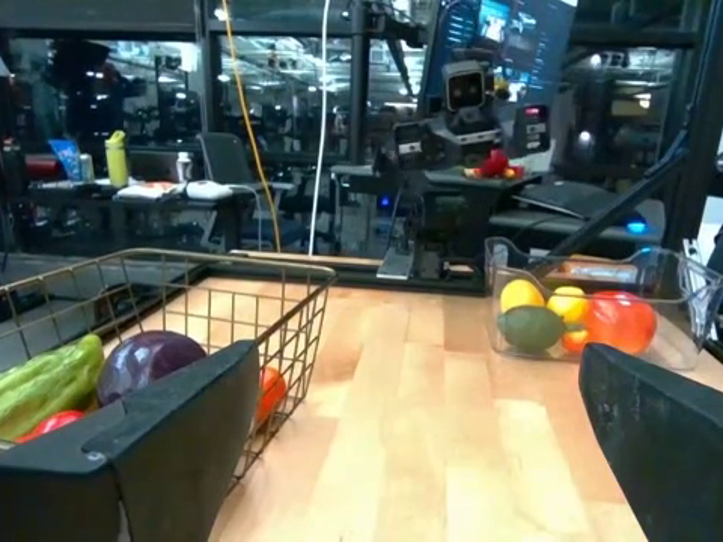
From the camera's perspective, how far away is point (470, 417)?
0.453 metres

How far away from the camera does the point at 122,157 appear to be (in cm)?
226.5

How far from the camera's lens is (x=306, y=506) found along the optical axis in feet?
1.122

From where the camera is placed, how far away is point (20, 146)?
2146 millimetres

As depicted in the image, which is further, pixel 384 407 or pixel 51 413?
pixel 384 407

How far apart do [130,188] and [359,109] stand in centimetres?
136.6

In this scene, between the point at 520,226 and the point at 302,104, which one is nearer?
the point at 520,226

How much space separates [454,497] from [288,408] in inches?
7.03

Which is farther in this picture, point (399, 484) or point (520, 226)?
point (520, 226)

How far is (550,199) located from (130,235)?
2.770 meters

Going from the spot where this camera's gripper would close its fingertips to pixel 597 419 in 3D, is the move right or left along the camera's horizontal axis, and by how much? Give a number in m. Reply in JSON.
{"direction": "right", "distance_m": 0.034}

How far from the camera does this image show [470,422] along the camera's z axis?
44.5 cm

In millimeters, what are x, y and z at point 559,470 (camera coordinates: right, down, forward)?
(160, 161, 382)

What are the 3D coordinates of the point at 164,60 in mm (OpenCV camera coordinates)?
(-1407, -1508, 3551)

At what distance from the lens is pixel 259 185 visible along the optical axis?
271.6 cm

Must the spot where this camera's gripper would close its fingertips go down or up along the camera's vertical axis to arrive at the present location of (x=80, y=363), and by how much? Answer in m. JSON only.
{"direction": "down", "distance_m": 0.042}

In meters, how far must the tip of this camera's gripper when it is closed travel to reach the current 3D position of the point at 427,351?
0.489

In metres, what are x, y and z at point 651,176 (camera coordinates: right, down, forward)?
(0.436, -0.142, 0.713)

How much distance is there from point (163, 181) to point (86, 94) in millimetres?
1909

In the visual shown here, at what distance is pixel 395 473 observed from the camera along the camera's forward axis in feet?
1.239

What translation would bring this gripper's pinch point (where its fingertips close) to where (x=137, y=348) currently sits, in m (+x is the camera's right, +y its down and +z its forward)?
(-0.157, 0.029, 0.207)

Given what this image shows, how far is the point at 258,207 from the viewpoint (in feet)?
8.692

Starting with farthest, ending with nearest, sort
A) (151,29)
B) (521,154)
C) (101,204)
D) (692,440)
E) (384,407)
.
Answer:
(151,29), (101,204), (521,154), (384,407), (692,440)

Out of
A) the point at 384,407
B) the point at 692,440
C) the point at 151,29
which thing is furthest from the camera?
the point at 151,29

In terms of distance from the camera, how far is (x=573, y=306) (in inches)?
21.96

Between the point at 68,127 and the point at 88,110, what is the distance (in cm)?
20.2

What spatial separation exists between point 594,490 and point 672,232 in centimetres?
51.2
